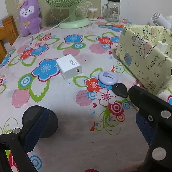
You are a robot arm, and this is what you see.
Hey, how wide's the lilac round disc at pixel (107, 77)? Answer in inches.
My estimate is 1.8 inches.
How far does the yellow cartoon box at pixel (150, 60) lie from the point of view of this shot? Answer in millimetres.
Close to 171 millimetres.
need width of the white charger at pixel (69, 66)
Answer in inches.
It measures about 1.8 inches.
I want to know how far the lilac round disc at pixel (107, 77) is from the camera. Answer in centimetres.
About 22.8 centimetres.
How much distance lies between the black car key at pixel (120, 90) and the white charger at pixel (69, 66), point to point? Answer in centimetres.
Roughly 12.3 centimetres.
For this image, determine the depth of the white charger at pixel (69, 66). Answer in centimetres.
23.1 centimetres from the camera.
